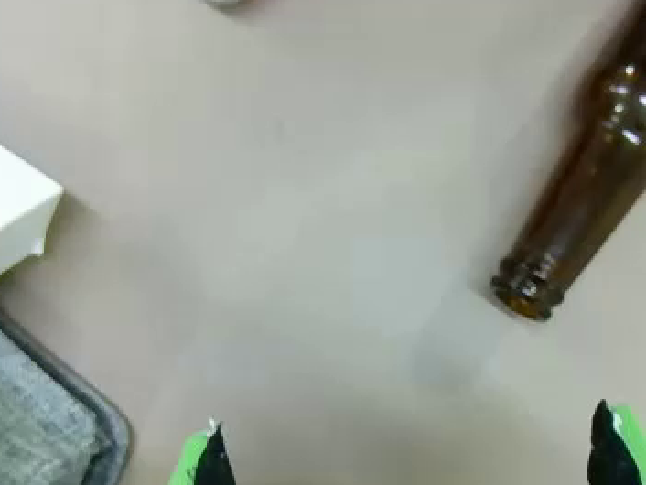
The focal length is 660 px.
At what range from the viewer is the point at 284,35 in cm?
26.8

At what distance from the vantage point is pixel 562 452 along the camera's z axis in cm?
24.6

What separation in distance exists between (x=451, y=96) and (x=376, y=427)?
0.136 m

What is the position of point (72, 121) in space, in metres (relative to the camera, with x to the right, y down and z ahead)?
(-0.103, -0.050, 0.260)

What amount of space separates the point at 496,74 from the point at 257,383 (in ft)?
0.524

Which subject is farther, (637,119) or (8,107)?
(8,107)

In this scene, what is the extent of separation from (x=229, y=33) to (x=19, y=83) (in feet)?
0.305

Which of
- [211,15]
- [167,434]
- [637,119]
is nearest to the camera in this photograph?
[637,119]

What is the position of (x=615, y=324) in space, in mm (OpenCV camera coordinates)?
(120, 33, 255)

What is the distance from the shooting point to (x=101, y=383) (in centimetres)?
24.4

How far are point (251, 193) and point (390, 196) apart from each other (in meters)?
0.054

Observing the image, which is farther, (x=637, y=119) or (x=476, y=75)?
(x=476, y=75)

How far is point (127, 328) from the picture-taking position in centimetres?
24.8

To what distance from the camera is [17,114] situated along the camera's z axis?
260 millimetres

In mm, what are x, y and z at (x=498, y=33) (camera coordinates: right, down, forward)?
(74, -91, 273)

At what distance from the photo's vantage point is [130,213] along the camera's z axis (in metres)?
0.255

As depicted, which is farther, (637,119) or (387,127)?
(387,127)

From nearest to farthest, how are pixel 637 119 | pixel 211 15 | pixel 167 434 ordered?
pixel 637 119 < pixel 167 434 < pixel 211 15

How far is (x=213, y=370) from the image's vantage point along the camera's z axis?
0.247m

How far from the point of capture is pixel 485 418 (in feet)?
0.812

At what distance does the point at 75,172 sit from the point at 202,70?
0.065 metres

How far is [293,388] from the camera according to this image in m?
0.247

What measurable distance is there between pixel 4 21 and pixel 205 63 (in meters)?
0.099
